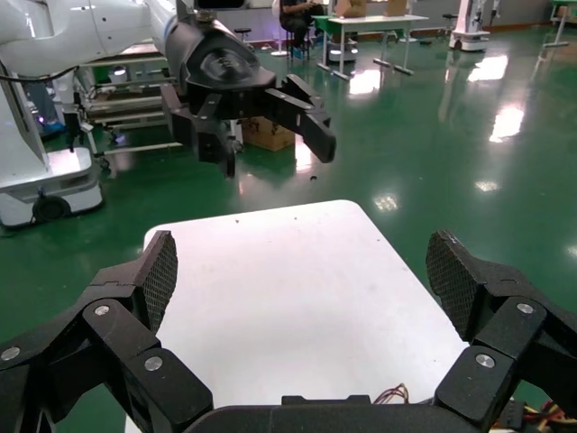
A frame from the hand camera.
From the point at column 405, row 238, how far is the point at column 362, row 134? Report lengths in meters. No need to be exact.
Answer: 1.4
is the point at column 425, row 163 nearer to camera compared to the point at column 553, row 68
Answer: Yes.
How far back from the lens is the point at column 123, row 173? Report lengths in meters. No need to be exact.
Answer: 2.6
